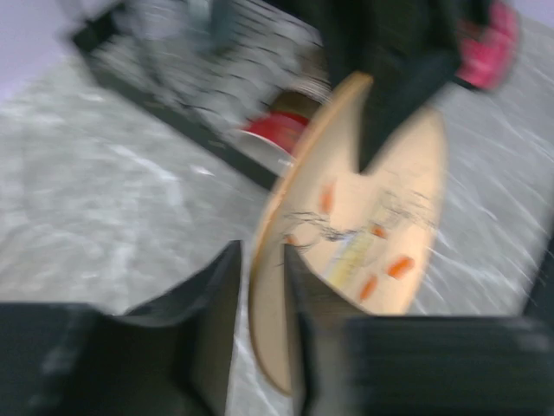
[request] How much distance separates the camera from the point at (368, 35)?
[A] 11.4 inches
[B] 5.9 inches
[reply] B
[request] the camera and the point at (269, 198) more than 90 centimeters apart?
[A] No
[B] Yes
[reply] A
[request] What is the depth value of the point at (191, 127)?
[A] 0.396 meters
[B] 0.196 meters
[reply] A
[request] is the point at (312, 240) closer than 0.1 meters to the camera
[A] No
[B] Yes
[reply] A
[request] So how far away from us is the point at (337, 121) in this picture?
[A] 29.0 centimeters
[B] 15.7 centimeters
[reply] B
